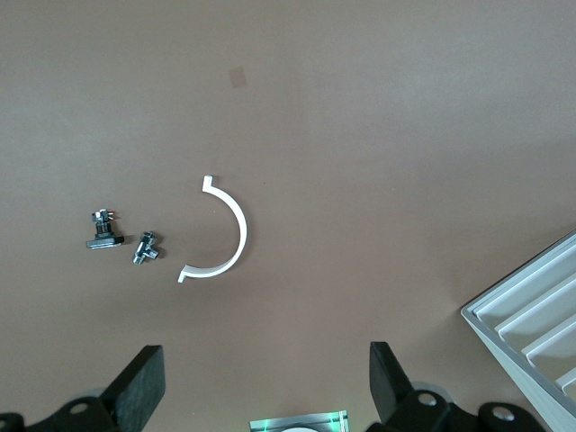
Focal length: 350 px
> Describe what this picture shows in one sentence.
A robot's gripper with two dark fingers is above a plain brownish surface holding a white curved piece, two small dark and metallic fittings, and a pale slatted or compartmented object at the right edge.
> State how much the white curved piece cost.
I can't tell its price from the photo.
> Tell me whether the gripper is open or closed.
The gripper is open.
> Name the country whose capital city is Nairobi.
Nairobi is the capital of Kenya.
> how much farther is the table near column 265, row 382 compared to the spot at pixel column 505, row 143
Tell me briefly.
0.099 m.
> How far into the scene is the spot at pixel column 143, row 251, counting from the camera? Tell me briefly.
0.606 m.
